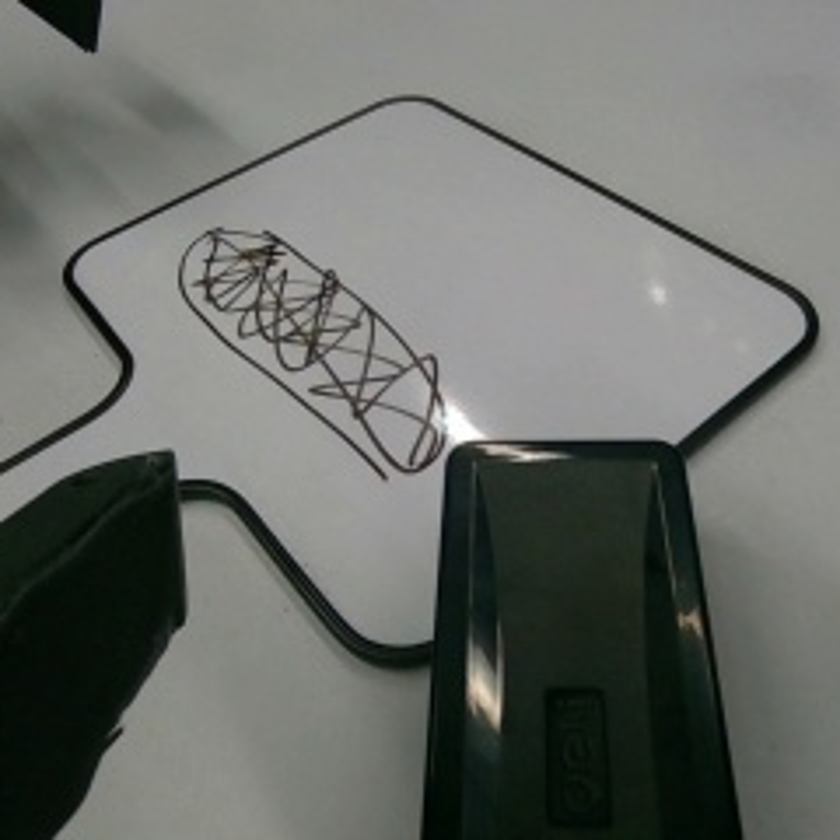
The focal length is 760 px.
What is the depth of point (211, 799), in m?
0.150
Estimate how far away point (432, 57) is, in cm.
35.2
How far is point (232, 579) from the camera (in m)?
0.181
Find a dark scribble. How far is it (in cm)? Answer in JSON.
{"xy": [306, 341], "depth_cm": 22.9}
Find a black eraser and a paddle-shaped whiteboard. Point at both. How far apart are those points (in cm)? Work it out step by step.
Black eraser: at (582, 631), depth ≈ 13.4 cm
Paddle-shaped whiteboard: at (547, 264), depth ≈ 24.2 cm
Offset across the image ≈ 8.7 cm
Depth offset = 24.2 − 13.4 = 10.8 cm
Distance = √(offset across the image² + depth offset²) = √(8.7² + 10.8²) = 13.9 cm
